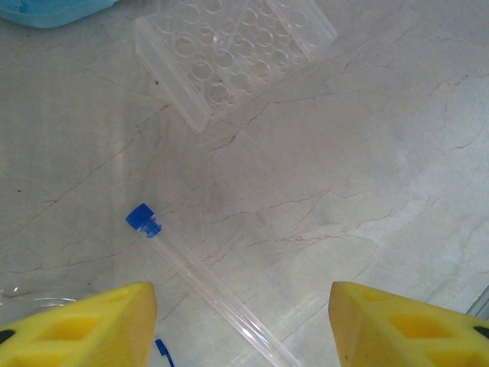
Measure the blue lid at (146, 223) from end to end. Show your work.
True span ≈ 2.1 cm
Edges: (133, 210), (157, 234)
Span in the image = √((157 - 133)² + (234 - 210)²) = 34 px
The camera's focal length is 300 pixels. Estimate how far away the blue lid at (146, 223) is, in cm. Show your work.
Distance from the camera = focal length × true span / span in the image = 300 × 2.1 / 34 = 18.5 cm
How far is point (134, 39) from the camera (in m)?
0.22
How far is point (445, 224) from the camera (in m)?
0.28
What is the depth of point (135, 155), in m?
0.20
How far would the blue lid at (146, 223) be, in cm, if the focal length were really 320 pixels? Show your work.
Distance from the camera = focal length × true span / span in the image = 320 × 2.1 / 34 = 19.8 cm
